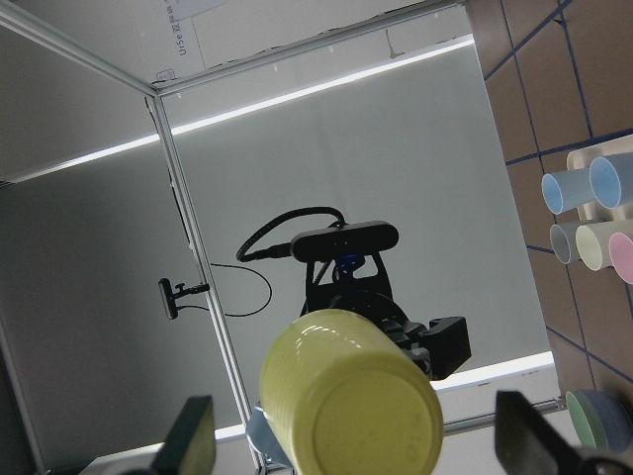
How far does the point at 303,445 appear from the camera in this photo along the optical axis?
0.161 metres

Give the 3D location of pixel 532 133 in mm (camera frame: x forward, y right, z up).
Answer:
(1053, 490, 239)

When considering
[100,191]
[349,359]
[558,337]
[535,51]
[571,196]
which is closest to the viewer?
[349,359]

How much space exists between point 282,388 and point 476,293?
2474 mm

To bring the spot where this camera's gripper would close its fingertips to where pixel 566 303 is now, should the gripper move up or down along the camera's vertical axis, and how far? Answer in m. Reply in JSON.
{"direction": "down", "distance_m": 0.104}

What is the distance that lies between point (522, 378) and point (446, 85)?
1599mm

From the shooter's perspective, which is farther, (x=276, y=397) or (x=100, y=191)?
(x=100, y=191)

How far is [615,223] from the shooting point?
73.4 cm

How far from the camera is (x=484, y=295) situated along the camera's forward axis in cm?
248.2

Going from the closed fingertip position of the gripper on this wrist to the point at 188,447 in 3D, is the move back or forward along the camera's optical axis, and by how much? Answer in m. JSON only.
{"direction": "back", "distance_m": 0.043}

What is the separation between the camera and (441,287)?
8.208ft

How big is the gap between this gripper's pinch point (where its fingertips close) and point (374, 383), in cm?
1.1

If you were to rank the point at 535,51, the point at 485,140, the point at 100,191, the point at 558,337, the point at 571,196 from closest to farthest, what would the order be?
the point at 571,196
the point at 535,51
the point at 558,337
the point at 485,140
the point at 100,191

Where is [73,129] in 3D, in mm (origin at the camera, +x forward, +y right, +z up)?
(2593, -1383, 612)

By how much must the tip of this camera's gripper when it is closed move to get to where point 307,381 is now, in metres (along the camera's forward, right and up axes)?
(0.005, -0.016, 0.006)

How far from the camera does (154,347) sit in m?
2.673

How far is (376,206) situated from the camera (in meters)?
2.498

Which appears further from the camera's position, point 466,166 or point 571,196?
point 466,166

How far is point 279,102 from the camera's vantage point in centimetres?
249.7

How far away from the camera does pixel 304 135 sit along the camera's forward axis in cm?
250.1

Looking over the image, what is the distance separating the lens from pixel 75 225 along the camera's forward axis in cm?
265.2

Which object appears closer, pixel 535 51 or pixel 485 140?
pixel 535 51

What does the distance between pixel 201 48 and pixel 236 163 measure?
0.645m

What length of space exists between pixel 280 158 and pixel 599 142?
1888 millimetres

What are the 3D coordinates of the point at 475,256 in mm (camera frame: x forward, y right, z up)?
(2472, 841, -103)

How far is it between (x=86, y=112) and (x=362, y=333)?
9.223 ft

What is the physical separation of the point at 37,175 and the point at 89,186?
328 mm
